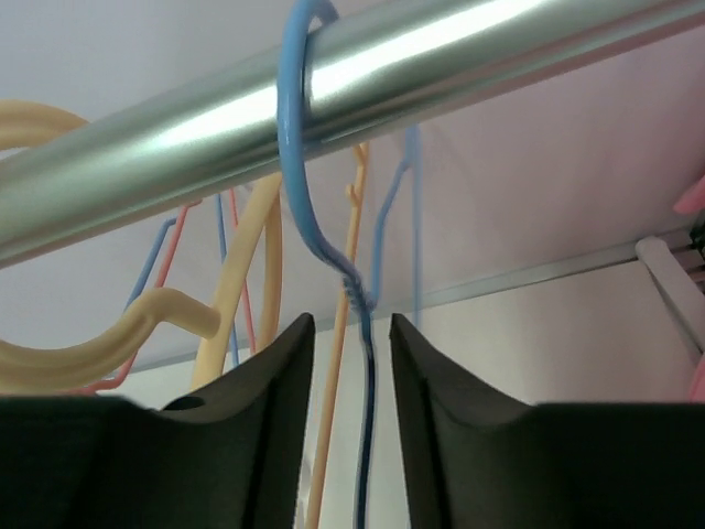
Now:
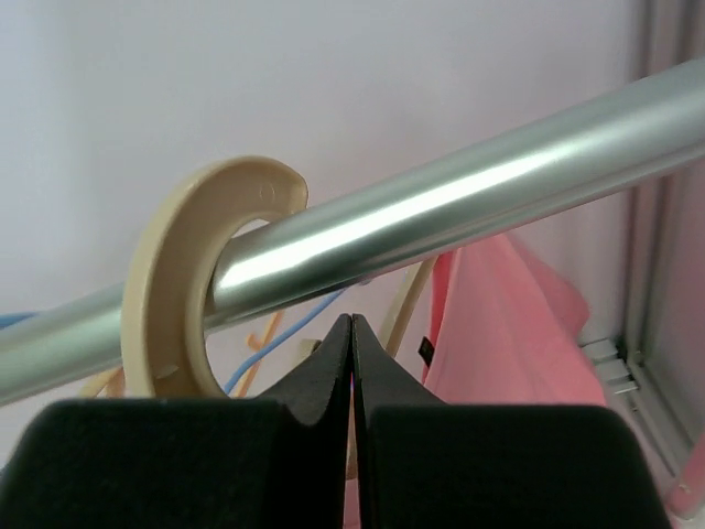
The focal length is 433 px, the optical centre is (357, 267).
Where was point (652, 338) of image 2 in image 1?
out of view
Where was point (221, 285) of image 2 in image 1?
moved
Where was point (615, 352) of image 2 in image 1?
[689, 241]
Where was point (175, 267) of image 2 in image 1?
moved
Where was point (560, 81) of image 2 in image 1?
out of view
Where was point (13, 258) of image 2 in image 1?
[75, 100]
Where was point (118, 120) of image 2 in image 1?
out of view
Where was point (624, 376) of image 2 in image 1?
[700, 265]
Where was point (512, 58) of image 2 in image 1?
out of view
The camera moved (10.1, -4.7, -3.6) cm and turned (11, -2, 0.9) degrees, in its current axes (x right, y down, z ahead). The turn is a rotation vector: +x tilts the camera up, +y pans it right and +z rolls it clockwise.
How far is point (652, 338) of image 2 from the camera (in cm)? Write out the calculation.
In image 1: out of view, so can't triangulate
Estimated depth ≈ 49.0 cm
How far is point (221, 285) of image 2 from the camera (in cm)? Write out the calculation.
In image 1: it moved, so can't triangulate
Estimated depth ≈ 10.6 cm
